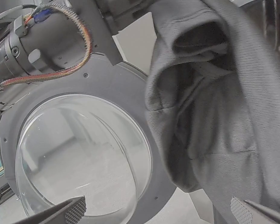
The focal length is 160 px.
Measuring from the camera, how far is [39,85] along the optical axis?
0.937 ft

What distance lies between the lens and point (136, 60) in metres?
0.366

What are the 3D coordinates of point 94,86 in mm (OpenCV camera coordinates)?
(-87, -48, 294)

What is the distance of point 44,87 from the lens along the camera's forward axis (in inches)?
11.28

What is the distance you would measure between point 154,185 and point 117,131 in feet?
0.489

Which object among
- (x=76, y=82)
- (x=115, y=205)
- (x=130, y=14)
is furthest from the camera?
(x=115, y=205)

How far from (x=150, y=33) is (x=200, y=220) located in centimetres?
65.3

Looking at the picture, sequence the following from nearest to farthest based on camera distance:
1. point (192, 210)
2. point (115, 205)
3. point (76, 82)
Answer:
point (76, 82)
point (115, 205)
point (192, 210)

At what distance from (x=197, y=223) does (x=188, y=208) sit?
0.088 m

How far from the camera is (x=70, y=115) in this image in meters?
0.299

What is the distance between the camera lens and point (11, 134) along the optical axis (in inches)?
11.61

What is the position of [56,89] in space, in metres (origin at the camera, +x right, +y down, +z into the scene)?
(-0.163, -0.044, 0.290)

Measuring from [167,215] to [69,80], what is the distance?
0.657 meters

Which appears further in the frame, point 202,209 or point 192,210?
point 192,210

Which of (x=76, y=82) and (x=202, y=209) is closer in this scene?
(x=76, y=82)

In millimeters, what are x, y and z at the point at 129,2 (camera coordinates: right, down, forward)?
(-10, -88, 113)

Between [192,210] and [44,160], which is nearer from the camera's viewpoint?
[44,160]

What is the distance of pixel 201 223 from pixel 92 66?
639mm

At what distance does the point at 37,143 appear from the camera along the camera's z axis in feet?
0.983

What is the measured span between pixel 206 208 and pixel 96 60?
20.55 inches

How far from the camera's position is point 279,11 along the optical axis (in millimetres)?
279

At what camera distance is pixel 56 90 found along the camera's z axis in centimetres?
29.0

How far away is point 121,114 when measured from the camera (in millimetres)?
304
